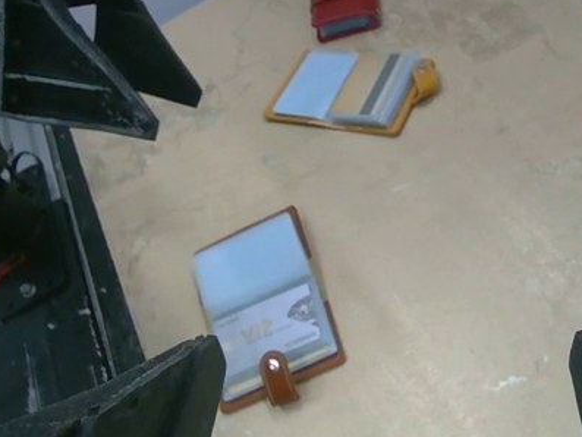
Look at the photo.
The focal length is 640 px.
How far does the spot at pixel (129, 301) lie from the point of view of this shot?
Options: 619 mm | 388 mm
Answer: 619 mm
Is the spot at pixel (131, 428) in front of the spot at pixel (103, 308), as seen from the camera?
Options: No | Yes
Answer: Yes
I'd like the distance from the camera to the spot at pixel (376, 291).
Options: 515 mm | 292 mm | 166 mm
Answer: 515 mm
